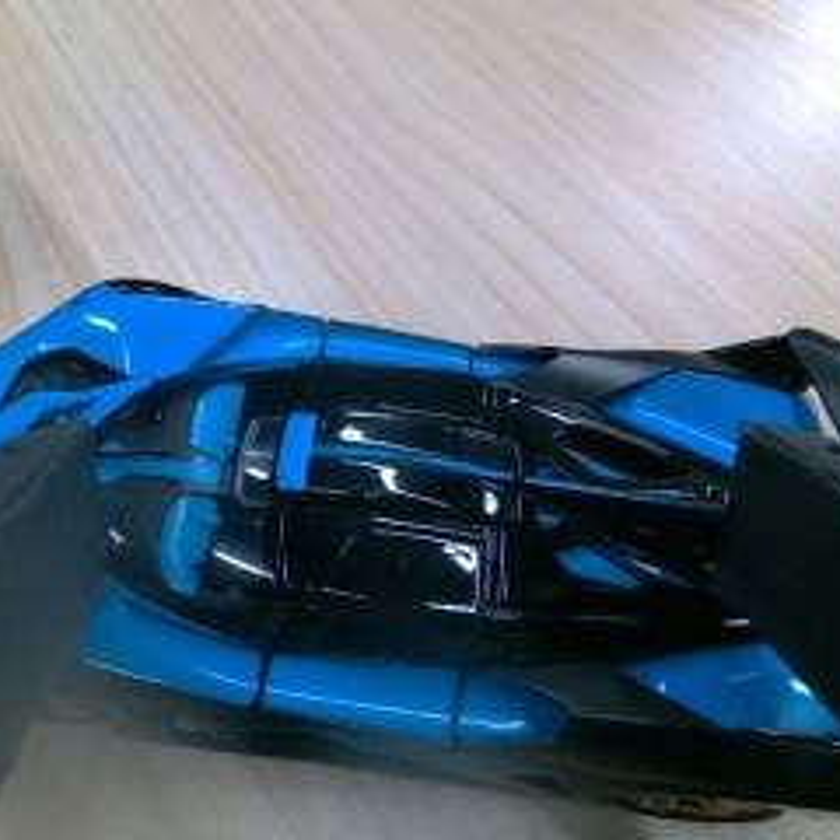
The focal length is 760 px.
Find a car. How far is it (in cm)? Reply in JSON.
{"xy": [411, 516], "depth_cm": 9.4}
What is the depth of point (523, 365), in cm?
11.8
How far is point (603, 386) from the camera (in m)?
0.114
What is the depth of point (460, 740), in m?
0.092
